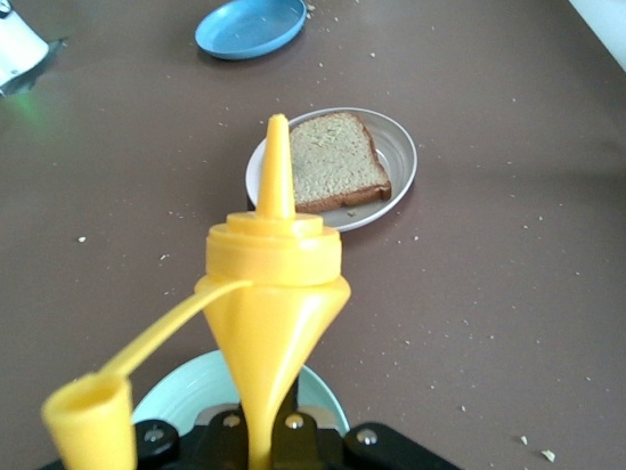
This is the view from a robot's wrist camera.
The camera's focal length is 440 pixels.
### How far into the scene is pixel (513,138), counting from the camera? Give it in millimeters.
517

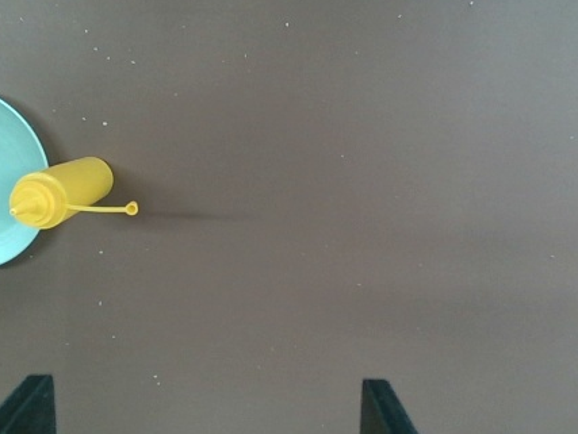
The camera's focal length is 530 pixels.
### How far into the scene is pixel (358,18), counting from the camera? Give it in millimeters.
532

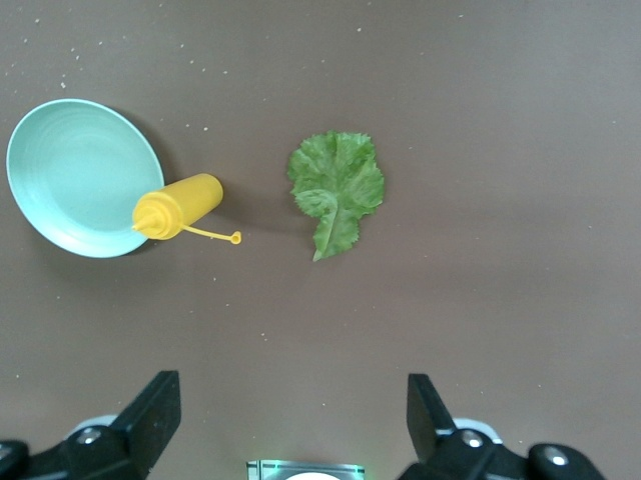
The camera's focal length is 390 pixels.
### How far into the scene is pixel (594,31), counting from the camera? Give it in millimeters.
432

